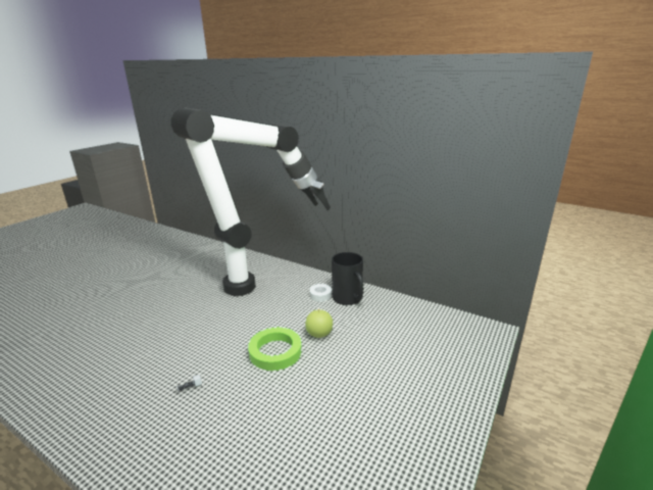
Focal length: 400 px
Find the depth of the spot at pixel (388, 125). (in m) 1.246
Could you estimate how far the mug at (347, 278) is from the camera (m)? 0.970
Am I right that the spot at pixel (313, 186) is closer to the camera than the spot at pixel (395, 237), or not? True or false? True
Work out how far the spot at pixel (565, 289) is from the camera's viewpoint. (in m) 2.192
